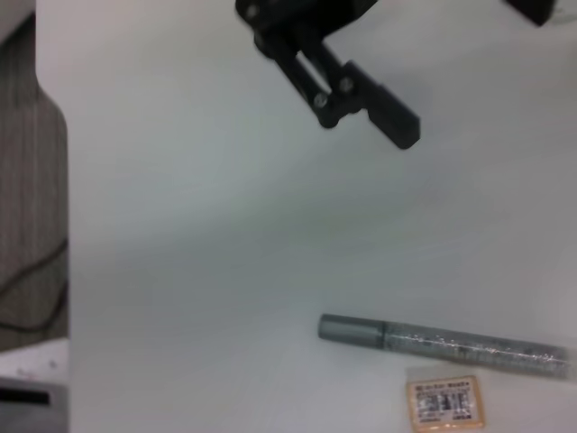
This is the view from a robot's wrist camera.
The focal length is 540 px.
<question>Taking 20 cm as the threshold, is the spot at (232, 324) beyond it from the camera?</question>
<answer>Yep</answer>
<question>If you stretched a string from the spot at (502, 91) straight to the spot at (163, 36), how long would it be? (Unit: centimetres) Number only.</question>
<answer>23</answer>
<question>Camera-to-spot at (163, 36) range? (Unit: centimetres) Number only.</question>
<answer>38</answer>
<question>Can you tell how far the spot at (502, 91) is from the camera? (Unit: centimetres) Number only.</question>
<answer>31</answer>
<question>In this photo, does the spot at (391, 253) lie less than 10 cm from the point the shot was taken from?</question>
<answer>Nope</answer>
